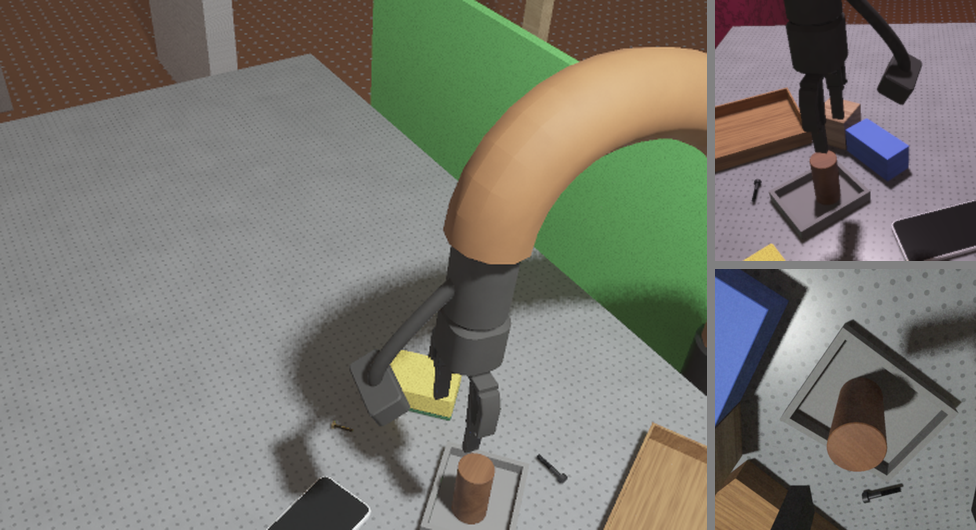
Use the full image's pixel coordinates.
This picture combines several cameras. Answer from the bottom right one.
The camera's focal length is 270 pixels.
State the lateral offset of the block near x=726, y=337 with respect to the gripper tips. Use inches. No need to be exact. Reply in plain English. Laterally, the block near x=726, y=337 lies away from the gripper tips by 4 inches to the left.
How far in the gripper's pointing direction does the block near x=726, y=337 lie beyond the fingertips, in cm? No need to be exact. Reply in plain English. The forward distance from the fingertips along the gripper's pointing direction to the block near x=726, y=337 is 9 centimetres.
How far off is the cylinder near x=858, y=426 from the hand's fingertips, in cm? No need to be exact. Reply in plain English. Measured at the fingertips, my distance to the cylinder near x=858, y=426 is 7 centimetres.
